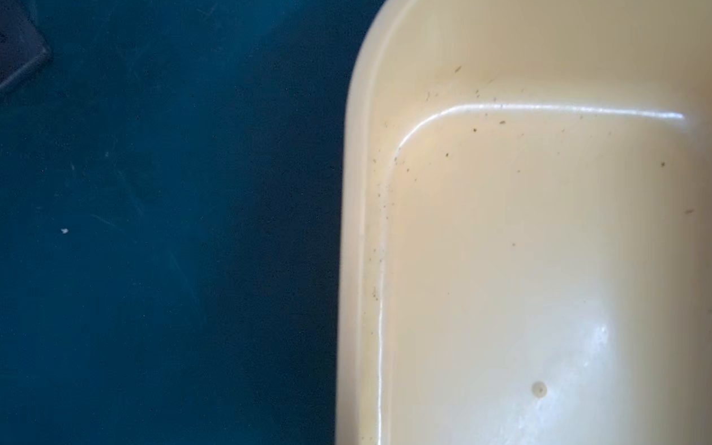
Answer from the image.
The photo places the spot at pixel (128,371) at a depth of 5.9 inches.
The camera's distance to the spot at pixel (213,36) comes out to 6.6 inches.
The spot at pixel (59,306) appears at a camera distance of 5.9 inches.
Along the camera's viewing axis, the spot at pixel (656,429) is 6.0 inches out.
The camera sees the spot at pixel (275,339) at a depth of 6.1 inches.
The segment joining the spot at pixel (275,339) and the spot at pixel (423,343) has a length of 2.4 inches.
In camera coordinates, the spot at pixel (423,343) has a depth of 6.0 inches.
